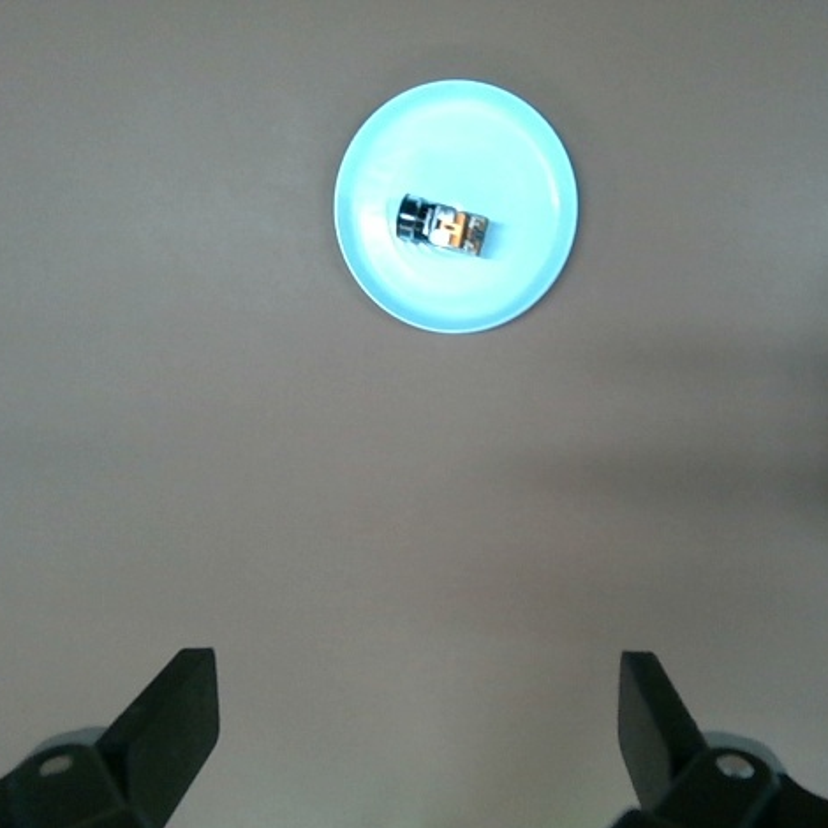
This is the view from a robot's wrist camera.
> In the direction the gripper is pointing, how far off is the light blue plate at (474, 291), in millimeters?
Around 395 mm.
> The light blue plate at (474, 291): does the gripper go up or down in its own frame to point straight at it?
Up.
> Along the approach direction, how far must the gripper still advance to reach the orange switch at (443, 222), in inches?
Around 14.1 in.
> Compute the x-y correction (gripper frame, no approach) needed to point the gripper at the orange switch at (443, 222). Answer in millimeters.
4 mm left; 185 mm up.
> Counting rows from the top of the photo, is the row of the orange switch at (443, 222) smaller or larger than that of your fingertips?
Smaller.
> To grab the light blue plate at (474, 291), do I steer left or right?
Right.
